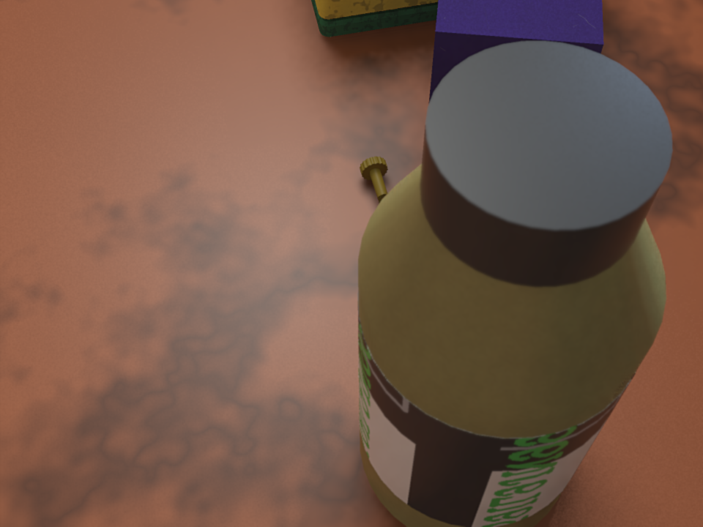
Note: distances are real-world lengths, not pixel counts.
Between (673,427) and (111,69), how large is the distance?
18.1 centimetres

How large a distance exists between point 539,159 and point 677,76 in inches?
6.75

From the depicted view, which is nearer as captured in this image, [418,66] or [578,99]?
[578,99]

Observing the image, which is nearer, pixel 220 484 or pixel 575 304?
pixel 575 304

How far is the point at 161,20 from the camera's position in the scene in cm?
27.2

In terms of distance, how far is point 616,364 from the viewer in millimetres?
126

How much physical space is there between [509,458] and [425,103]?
0.14m

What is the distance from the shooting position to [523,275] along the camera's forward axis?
111mm

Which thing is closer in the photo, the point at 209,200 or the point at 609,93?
the point at 609,93

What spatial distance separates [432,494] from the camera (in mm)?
165

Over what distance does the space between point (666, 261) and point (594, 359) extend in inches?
4.44

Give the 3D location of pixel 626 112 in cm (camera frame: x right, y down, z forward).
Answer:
(3.4, -1.9, 11.1)

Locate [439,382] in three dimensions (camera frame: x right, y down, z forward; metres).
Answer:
(0.012, 0.017, 0.127)

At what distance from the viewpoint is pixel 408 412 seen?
14.1cm

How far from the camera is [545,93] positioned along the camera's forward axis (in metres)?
0.11

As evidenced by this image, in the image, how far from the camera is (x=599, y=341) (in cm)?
12.2

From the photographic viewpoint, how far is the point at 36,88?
258 millimetres
